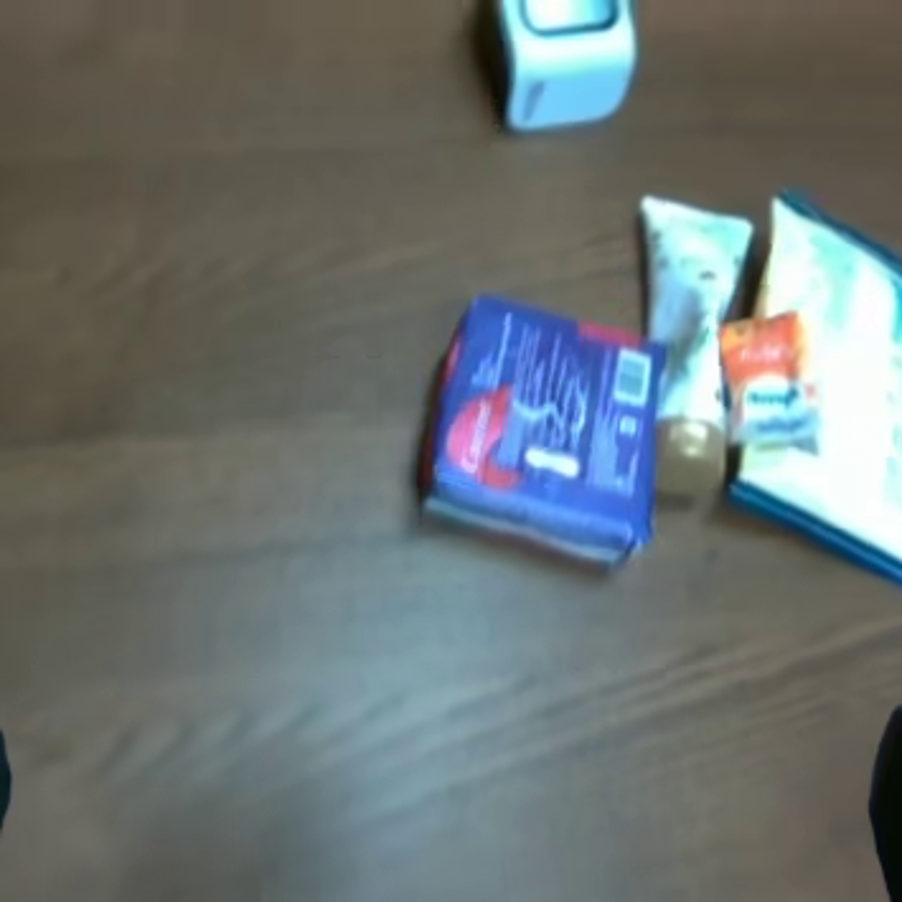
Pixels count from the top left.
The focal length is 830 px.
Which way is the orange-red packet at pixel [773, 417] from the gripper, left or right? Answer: Right
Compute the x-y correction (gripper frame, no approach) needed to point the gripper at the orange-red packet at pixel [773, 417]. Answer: 19.2cm right, 10.8cm down
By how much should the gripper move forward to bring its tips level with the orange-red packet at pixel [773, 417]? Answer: 34.8cm
